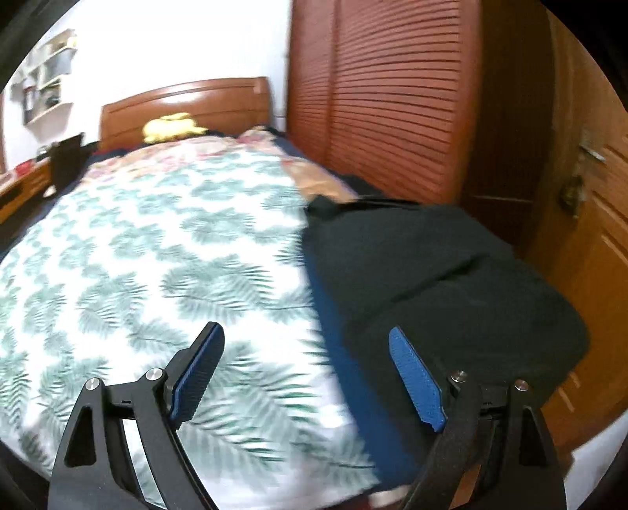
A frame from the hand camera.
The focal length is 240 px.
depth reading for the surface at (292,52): 1170mm
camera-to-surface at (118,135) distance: 1277mm
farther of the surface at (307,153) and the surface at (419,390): The surface at (307,153)
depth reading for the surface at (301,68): 1124mm
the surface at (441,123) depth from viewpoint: 405mm
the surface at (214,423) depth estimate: 172mm
